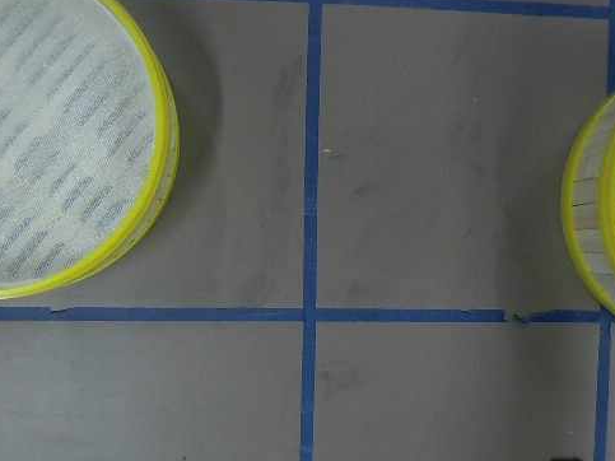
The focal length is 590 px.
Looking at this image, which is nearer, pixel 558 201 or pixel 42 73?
pixel 42 73

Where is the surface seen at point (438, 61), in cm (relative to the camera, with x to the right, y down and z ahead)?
(9.9, -12.8, 44.8)

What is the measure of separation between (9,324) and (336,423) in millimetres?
251

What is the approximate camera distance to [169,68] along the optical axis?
17.14 inches

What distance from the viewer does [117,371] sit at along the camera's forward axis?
434 mm

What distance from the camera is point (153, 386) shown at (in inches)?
17.16

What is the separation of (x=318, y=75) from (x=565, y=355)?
0.29 metres

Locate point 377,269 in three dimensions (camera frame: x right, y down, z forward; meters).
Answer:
(0.053, 0.030, 0.446)

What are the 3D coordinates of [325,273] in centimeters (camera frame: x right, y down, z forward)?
(1.4, 3.2, 44.4)

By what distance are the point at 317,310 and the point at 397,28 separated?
0.722 feet

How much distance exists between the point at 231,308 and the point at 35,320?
141mm

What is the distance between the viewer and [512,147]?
1.485ft

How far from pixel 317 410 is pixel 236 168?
0.19 m

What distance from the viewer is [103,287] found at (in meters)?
0.43

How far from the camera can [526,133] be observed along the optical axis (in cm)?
45.3

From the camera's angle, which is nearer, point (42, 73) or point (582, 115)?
point (42, 73)

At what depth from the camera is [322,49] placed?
0.44 meters

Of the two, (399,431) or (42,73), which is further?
(399,431)

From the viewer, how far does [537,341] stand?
45.4cm

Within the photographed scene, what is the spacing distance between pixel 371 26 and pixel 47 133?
0.24m

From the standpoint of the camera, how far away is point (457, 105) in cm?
44.9
